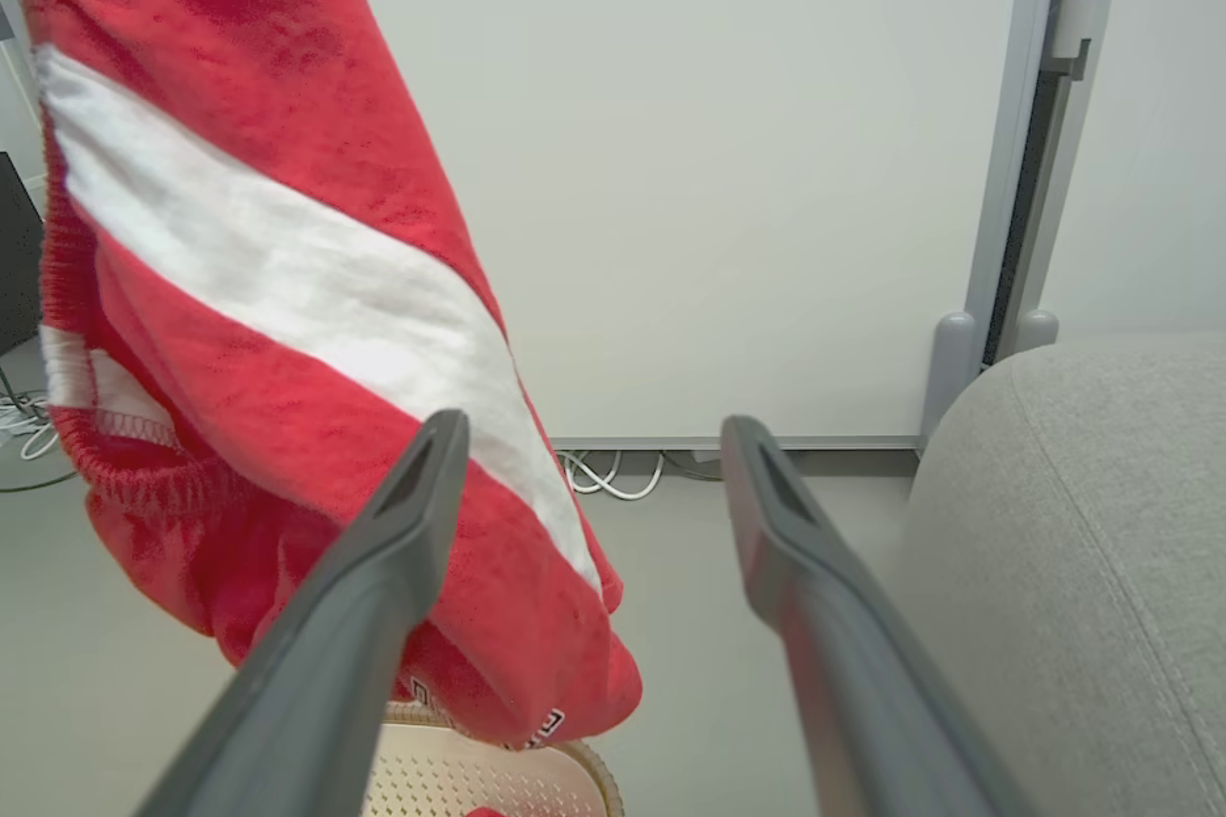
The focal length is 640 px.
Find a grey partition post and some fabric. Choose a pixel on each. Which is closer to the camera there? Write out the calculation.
Grey partition post: pixel (927, 812), depth ≈ 5.1 cm
Fabric: pixel (274, 323), depth ≈ 11.7 cm
Comparison: 5.1 < 11.7
Answer: grey partition post
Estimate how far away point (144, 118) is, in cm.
10.9
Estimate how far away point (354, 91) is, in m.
0.12
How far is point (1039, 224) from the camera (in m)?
0.62
